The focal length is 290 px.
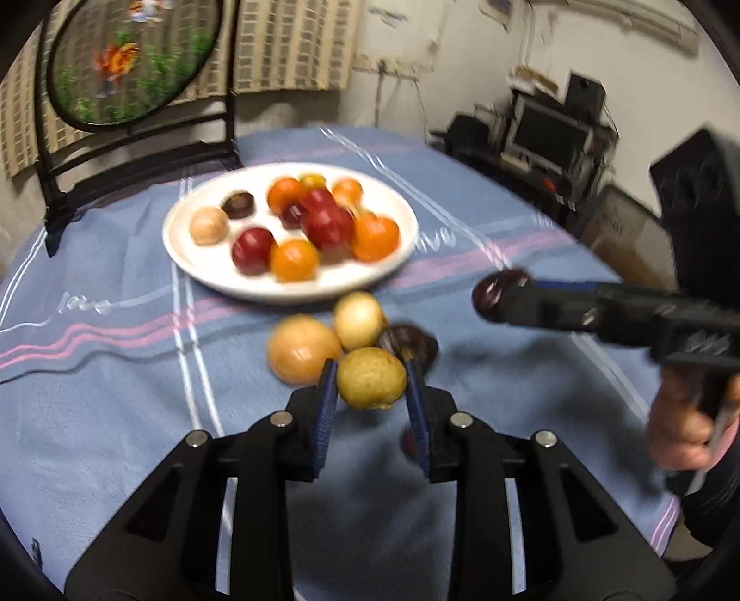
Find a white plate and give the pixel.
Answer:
(184,249)

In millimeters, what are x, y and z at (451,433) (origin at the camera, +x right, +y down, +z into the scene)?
(24, 42, 75)

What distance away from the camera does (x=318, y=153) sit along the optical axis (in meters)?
0.46

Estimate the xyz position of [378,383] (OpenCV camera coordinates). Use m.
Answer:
(0.003, 0.035, 0.106)

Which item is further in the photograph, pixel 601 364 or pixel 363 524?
pixel 601 364

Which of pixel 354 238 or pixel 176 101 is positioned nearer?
pixel 354 238

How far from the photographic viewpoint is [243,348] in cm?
17.7

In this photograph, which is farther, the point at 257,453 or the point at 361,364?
the point at 361,364

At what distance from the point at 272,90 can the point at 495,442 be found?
1.16 metres

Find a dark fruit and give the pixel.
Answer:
(416, 345)

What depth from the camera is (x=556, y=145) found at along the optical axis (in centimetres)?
104.6

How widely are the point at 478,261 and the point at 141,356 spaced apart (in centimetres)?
32.0

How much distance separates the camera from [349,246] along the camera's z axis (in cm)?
24.5

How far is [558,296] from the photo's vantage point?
0.10 m

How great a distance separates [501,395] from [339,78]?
1.07m

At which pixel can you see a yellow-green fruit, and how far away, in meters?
[370,377], 0.106 meters

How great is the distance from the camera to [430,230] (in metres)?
0.32

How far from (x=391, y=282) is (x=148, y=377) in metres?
0.21

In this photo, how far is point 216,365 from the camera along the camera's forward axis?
0.539 ft

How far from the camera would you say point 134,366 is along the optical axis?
142 mm
